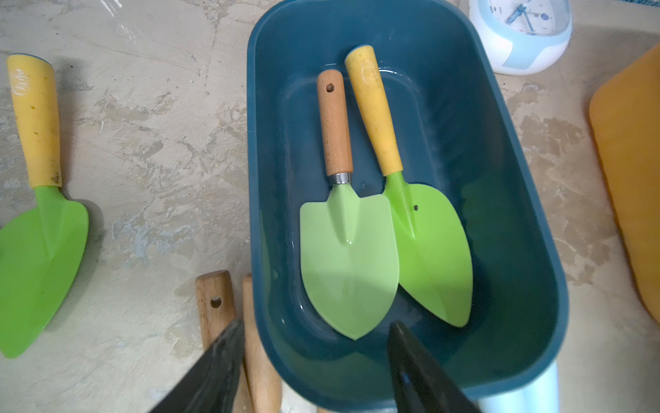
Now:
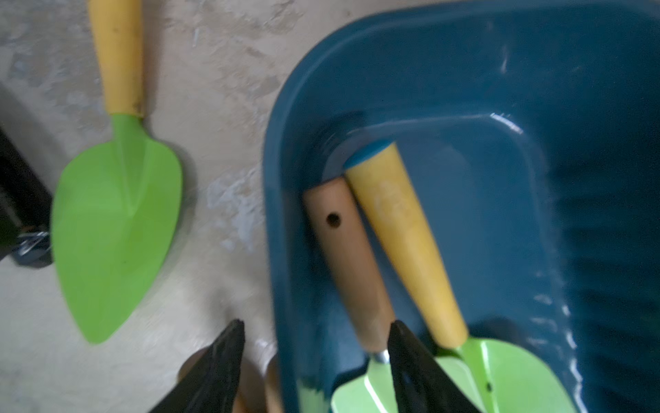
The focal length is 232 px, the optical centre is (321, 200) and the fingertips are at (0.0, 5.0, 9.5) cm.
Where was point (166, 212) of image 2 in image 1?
[76, 249]
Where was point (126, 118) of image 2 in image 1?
[46, 188]
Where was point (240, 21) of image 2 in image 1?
[133, 111]
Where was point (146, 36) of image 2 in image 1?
[63, 131]
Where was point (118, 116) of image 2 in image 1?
[40, 188]
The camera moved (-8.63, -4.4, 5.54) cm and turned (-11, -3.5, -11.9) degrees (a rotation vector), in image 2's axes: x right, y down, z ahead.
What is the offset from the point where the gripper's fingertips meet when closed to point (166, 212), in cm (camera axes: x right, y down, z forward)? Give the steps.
Same point in image 1: (76, 249)
Lens distortion: small
Corrected for the turn = (76, 249) rotated by (11, 3.5, 11.9) degrees = (104, 156)
Parallax in x = 104 − 166 = -62 px
Pixels from centre = 104 − 321 = -217 px
Depth = (focal length × move right − pixels from centre × move ahead) / parallax = (232 × (-8.63) − (-217) × 5.54) / (-62) = (-2002.16 − (-1202.18)) / (-62) = -799.98 / (-62) = 12.9 cm
Right of the camera = (x − centre x) × depth / focal length = (166 − 321) × 12.9 / 232 = -8.6 cm
Down from the camera = (y − centre y) × depth / focal length = (212 − 200) × 12.9 / 232 = 0.7 cm
From the fingertips = (right, down, depth) − fingertips = (-8.6, 0.7, 12.9) − (0.0, 5.0, 9.5) = (-8.6, -4.3, 3.4) cm
Would the fingertips close on that exact spot? no
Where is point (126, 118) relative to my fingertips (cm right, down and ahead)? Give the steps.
Same point in image 1: (46, 188)
Lens distortion: small
Corrected for the turn = (46, 188) rotated by (11, 3.5, 11.9) degrees = (78, 90)
Parallax in x = 78 − 126 = -48 px
Pixels from centre = 78 − 321 = -243 px
Depth = (focal length × move right − pixels from centre × move ahead) / parallax = (232 × (-8.63) − (-243) × 5.54) / (-48) = (-2002.16 − (-1346.22)) / (-48) = -655.94 / (-48) = 13.7 cm
Right of the camera ≈ -11.6 cm
Down from the camera ≈ -4.6 cm
From the fingertips = (right, down, depth) − fingertips = (-11.6, -4.6, 13.7) − (0.0, 5.0, 9.5) = (-11.6, -9.6, 4.2) cm
Would the fingertips close on that exact spot? no
